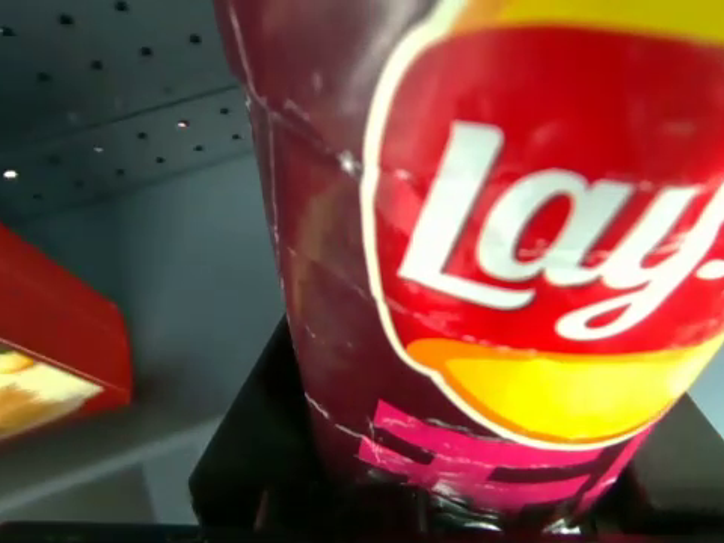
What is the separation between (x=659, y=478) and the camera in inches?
2.46

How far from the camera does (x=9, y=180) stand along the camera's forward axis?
0.273m

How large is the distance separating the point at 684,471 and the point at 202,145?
28.5cm

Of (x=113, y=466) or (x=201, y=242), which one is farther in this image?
(x=201, y=242)

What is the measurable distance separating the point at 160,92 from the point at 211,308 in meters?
0.111

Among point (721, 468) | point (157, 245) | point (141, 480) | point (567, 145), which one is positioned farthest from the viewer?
point (157, 245)

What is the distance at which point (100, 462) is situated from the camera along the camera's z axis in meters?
0.240

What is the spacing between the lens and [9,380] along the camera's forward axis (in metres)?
0.199

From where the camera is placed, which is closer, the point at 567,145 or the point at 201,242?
the point at 567,145

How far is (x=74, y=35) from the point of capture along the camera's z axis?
0.723ft

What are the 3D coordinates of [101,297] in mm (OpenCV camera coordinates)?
(-133, 14, 267)

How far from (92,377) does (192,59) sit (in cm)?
15.3

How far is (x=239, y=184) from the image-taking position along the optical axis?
306 millimetres

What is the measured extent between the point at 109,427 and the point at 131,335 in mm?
46

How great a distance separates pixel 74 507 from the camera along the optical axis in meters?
0.231

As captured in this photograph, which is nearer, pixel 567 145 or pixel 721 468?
pixel 567 145

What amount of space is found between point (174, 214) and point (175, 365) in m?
0.090

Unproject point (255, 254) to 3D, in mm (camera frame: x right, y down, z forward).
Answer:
(-60, -9, 286)

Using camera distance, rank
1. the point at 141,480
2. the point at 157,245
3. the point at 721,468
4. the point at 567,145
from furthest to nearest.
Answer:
the point at 157,245
the point at 141,480
the point at 721,468
the point at 567,145

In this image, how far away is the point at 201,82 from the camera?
0.259 meters

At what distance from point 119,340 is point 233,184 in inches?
4.22

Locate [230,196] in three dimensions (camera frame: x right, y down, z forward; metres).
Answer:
(-0.078, -0.044, 0.302)

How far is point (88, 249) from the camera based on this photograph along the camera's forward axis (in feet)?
0.946
